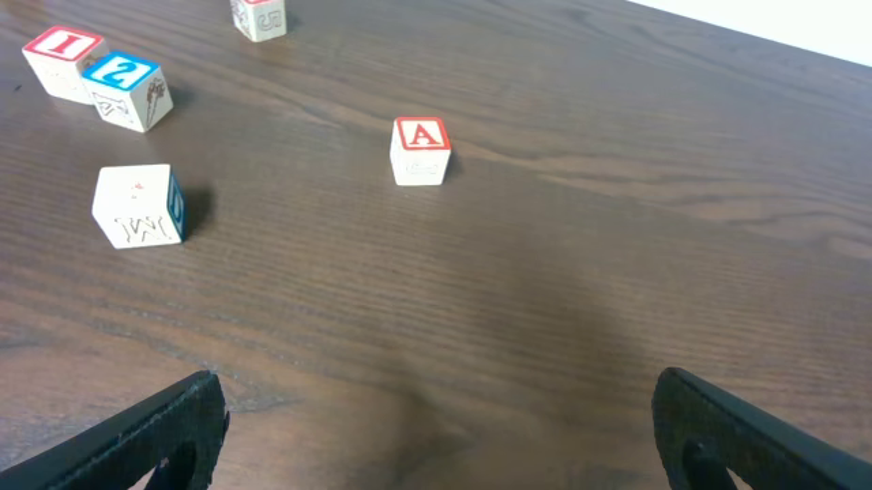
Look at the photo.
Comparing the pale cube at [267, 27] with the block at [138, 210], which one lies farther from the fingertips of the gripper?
The pale cube.
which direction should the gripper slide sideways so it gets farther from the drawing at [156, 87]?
Right.
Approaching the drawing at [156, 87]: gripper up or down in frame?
Up.
